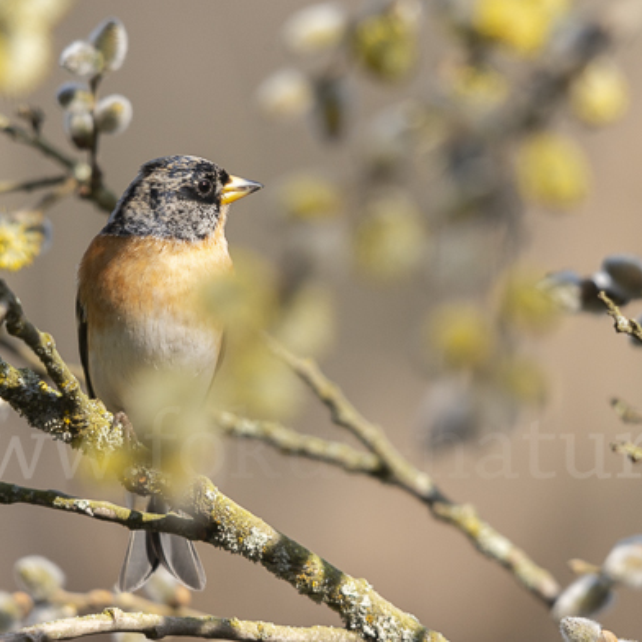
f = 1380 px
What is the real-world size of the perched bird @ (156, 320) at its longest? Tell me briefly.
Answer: Around 0.145 m long.
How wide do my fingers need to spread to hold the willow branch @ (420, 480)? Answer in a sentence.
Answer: I'd estimate 0.008 m.
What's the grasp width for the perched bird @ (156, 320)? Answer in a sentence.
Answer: It measures about 0.049 m.
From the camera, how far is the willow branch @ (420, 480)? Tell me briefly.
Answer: 0.427 m or so.
